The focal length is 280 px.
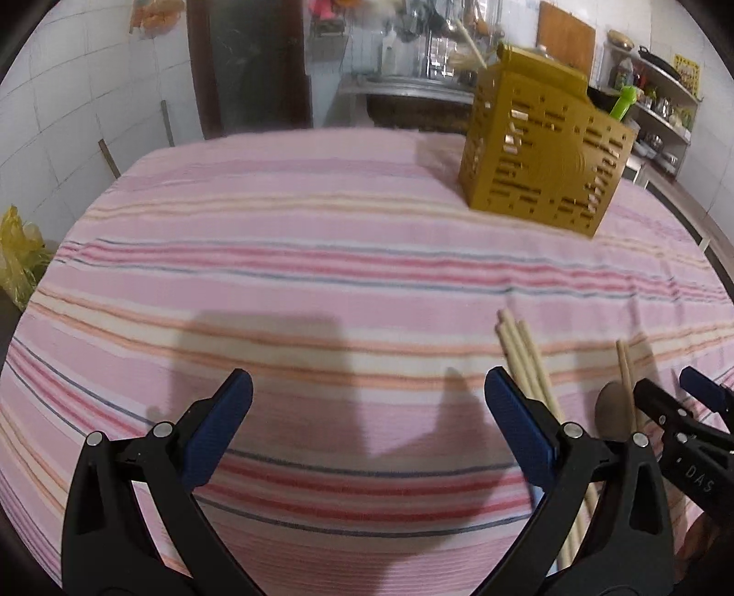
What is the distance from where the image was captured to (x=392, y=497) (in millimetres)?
94

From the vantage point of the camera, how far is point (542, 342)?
0.144 m

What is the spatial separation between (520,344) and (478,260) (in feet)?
0.226

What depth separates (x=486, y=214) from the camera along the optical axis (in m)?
0.230

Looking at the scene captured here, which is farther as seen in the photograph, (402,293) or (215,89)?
(215,89)

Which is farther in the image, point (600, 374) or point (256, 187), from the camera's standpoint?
point (256, 187)

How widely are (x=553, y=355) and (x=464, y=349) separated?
5.9cm

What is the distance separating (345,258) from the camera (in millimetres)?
184

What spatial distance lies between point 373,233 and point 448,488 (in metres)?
0.167

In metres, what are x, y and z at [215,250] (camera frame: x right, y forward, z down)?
(-0.111, 0.185, -0.031)

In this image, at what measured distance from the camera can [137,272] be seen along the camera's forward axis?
0.167 metres

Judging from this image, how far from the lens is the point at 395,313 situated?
0.515ft

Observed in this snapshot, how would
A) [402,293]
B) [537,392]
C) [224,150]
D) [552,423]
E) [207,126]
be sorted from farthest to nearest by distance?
[207,126]
[224,150]
[402,293]
[537,392]
[552,423]

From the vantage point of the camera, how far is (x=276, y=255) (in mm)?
183

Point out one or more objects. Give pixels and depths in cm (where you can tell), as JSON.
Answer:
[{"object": "striped tablecloth", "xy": [321, 256], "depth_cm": 18.3}, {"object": "dark door", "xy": [252, 63], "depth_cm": 100.5}, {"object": "yellow bag", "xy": [18, 256]}, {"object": "mustard perforated utensil holder", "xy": [546, 151], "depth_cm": 17.9}, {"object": "wooden spoon", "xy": [613, 408]}]

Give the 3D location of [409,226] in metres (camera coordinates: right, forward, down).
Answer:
(0.033, 0.208, -0.050)

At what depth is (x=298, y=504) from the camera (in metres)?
0.090

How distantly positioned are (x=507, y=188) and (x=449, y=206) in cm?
5.6
